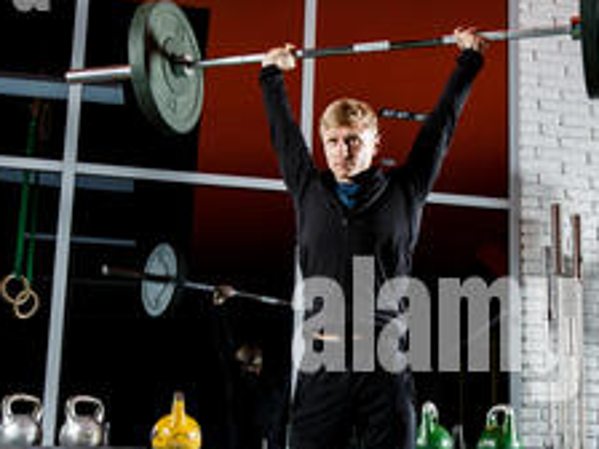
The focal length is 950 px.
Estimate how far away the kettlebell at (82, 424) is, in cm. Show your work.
Opposite edges: (82, 394), (82, 447)
Real span ≈ 22.6 cm
Span in pixels = 447 - 394 = 53 px
Distance from the camera = focal length * real span / span in pixels = 950 * 22.6 / 53 = 405.1 cm
